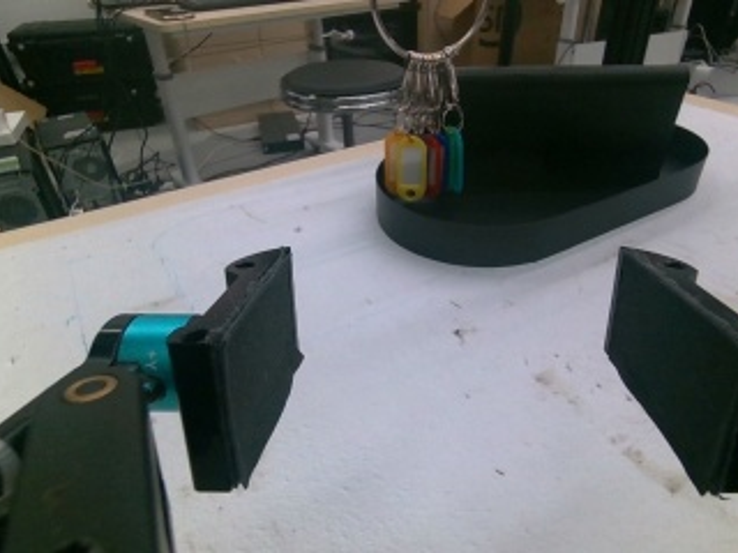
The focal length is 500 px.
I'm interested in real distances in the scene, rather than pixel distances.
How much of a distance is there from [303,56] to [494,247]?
5.950 ft

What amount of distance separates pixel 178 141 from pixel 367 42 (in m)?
1.201

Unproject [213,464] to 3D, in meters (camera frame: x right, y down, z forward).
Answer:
(-0.023, 0.029, 0.078)

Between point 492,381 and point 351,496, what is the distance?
0.284 feet

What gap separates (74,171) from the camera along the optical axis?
58.86 inches

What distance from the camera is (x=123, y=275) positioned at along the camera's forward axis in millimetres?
336

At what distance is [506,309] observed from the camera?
28.1 cm

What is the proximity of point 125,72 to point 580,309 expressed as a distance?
2.632 metres

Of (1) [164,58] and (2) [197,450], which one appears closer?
(2) [197,450]

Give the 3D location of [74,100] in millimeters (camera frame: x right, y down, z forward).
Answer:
(-1349, -814, 2406)

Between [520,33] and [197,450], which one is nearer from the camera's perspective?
[197,450]

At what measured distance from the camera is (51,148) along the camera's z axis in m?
1.462

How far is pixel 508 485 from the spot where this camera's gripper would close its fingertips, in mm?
117

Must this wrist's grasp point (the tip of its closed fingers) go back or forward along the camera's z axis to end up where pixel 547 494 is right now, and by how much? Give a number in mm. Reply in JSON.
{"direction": "forward", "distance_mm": 77}

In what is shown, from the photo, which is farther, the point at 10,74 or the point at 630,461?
the point at 10,74

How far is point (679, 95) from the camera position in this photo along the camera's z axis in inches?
13.88

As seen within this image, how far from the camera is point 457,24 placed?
2.511 m

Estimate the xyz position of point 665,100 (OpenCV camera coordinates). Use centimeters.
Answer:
(22.1, -13.1, 35.4)

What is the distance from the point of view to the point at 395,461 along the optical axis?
207 mm

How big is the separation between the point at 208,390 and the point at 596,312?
9.89 inches

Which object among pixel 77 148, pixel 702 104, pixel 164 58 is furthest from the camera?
pixel 164 58

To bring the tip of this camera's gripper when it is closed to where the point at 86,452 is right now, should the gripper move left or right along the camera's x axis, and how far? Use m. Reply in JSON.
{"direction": "left", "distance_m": 0.050}

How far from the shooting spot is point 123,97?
2.447 meters

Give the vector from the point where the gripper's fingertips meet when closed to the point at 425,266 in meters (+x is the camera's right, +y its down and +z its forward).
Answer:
(0.018, -0.014, 0.210)

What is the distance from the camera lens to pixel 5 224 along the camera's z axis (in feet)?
4.306

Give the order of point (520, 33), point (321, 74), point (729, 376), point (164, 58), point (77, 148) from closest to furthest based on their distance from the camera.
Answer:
1. point (729, 376)
2. point (321, 74)
3. point (77, 148)
4. point (164, 58)
5. point (520, 33)

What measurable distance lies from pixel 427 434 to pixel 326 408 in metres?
0.049
